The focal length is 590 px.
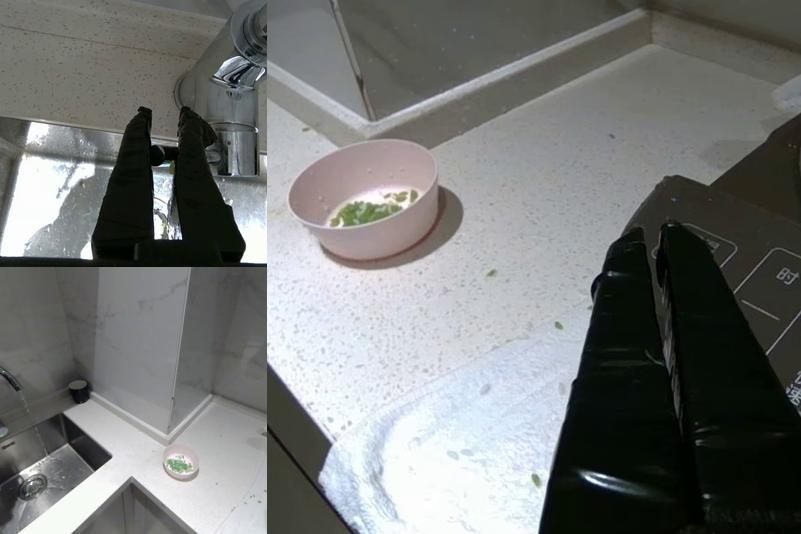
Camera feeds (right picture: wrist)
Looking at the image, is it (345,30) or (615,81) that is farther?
(615,81)

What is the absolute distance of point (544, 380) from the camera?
375mm

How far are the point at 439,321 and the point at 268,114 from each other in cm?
41.1

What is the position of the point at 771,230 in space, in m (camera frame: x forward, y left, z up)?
(0.169, -0.072, 0.011)

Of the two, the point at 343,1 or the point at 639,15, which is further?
the point at 639,15

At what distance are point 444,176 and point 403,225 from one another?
0.120 metres

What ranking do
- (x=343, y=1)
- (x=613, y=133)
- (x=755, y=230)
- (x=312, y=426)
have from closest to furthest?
1. (x=755, y=230)
2. (x=312, y=426)
3. (x=343, y=1)
4. (x=613, y=133)

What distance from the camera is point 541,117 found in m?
0.640

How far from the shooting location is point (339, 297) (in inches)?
18.40

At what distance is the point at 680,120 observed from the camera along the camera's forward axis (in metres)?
0.606

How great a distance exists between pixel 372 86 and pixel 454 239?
0.172 meters

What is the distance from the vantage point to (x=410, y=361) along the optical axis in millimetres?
411

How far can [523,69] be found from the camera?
646 millimetres

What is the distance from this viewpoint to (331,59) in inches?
22.20

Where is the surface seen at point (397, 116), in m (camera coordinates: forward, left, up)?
(0.585, 0.128, 0.144)

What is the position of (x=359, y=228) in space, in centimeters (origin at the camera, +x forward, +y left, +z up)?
(45.7, 12.7, 2.8)

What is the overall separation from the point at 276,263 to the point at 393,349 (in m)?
0.152

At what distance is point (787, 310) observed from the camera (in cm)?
14.9

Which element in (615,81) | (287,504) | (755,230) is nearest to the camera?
(755,230)

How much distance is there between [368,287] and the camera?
47.2cm

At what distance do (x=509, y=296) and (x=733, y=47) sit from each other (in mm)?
445

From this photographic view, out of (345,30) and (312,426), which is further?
(345,30)

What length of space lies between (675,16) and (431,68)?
1.091 feet
